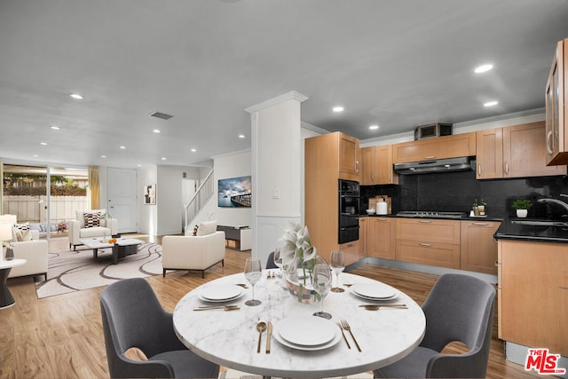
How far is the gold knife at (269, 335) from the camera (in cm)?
90.8
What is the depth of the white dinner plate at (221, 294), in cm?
125.0
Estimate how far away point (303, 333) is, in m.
0.89
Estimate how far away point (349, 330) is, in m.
0.97
